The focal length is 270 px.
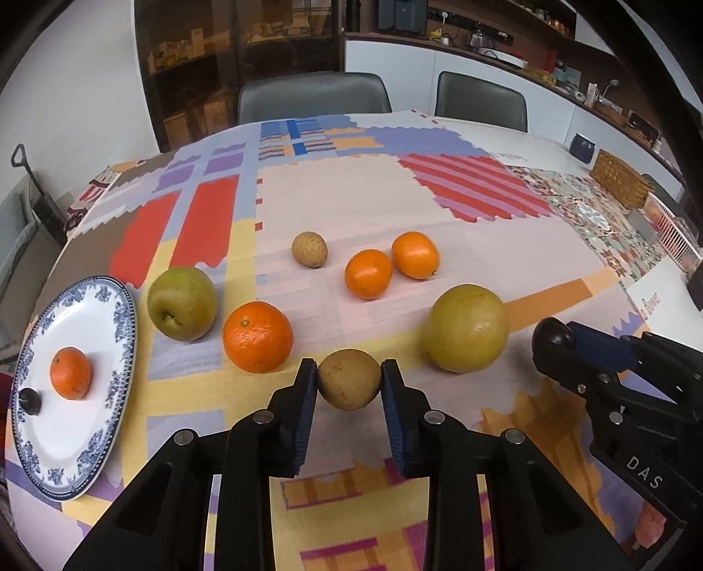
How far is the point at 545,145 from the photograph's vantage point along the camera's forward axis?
55.1cm

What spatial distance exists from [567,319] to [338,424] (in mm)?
202

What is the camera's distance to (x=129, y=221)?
262mm

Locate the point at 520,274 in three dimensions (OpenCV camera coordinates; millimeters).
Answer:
(152, -21, 204)

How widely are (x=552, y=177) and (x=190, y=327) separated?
1.969 feet

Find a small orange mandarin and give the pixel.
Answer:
[70,372]

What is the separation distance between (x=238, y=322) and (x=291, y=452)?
8.4 cm

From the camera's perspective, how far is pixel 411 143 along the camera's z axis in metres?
0.386

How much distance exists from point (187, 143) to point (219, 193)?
106.3 cm

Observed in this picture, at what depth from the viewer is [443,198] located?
273 mm

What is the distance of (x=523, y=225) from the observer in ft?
0.825

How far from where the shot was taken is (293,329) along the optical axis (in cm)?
17.0

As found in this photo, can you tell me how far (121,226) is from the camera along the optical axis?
0.257 meters

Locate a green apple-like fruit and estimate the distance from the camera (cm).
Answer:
(182, 303), 13.5 cm

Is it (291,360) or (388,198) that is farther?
(388,198)

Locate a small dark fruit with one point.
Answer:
(30, 399)

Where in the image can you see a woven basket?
(620, 177)

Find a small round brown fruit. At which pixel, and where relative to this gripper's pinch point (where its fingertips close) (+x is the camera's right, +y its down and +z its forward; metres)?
[349,378], offset (0.001, -0.004, -0.030)

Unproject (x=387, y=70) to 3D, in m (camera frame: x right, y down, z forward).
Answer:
(0.156, -0.911, 0.780)

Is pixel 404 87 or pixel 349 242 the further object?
pixel 404 87

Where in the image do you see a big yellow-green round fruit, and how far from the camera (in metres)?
(465, 327), 0.125 metres

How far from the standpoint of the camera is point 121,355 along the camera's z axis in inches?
5.44

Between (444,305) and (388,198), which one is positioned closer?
(444,305)
